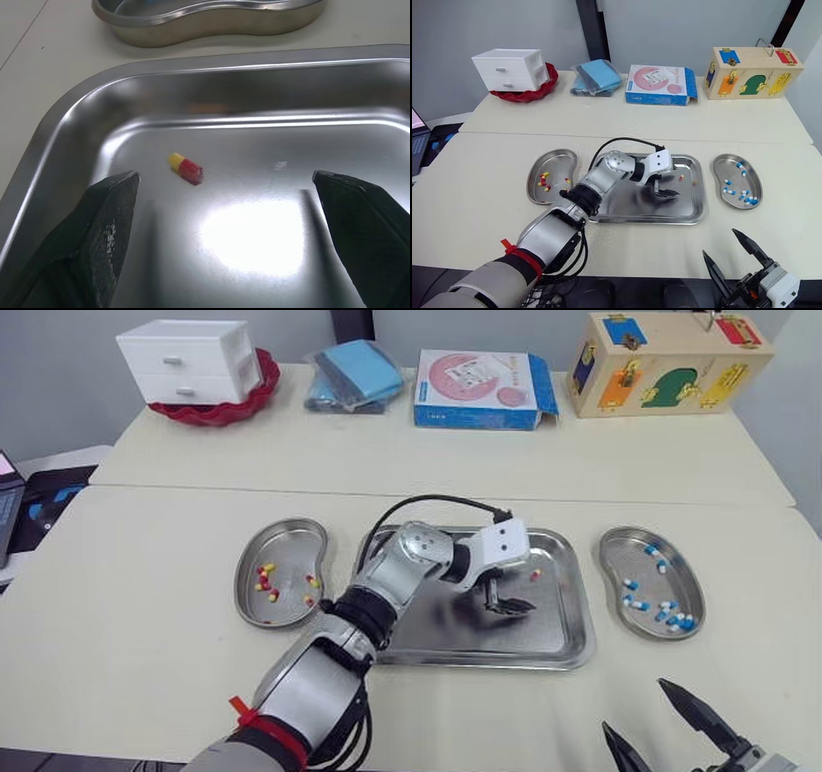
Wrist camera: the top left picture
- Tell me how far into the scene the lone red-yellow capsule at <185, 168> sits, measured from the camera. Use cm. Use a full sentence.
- Along the camera's viewing axis, the lone red-yellow capsule at <185, 168> is 12.0 cm out.
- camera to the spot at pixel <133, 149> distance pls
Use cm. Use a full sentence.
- Looking through the camera, the spot at pixel <133, 149> is about 13.8 cm away.
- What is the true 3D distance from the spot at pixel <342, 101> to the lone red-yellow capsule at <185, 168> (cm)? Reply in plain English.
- Straight-line distance, the spot at pixel <342, 101> to the lone red-yellow capsule at <185, 168>: 8.6 cm.
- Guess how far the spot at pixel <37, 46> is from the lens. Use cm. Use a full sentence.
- The scene depth at the spot at pixel <37, 46> is 21.0 cm.
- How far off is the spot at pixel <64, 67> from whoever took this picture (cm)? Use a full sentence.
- The z-distance from the camera to the spot at pixel <64, 67> is 18.7 cm.
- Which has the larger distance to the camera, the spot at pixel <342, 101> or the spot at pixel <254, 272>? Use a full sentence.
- Of the pair the spot at pixel <342, 101> and the spot at pixel <254, 272>, the one farther out is the spot at pixel <342, 101>.
